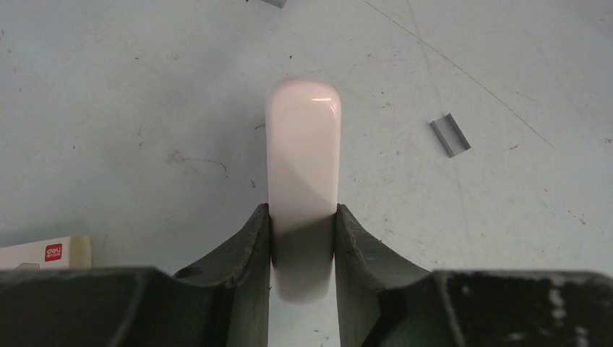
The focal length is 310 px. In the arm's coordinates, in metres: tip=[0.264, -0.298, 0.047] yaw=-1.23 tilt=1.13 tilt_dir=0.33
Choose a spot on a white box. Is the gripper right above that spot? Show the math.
White box: at (64, 252)
Spot straight below the gripper: (304, 211)
Offset right in the image ≈ -0.127 m
Offset up in the image ≈ -0.019 m
Image right, in the arm's axes = (cos(yaw), sin(yaw)) = (cos(-1.23), sin(-1.23)) = (0.334, -0.942)
Image up, in the arm's axes = (-sin(yaw), cos(yaw)) = (0.942, 0.334)
Move = offset right × image right + offset up × image up = -0.127 × (0.334, -0.942) + (-0.019) × (0.942, 0.334) = (-0.060, 0.113) m
Target = tip + move = (0.264, -0.298) + (-0.060, 0.113) = (0.204, -0.185) m
Distance to move = √((-0.060)² + 0.113²) = 0.128 m
Lined up (within 0.02 m)? 0.128 ≥ 0.02, so no
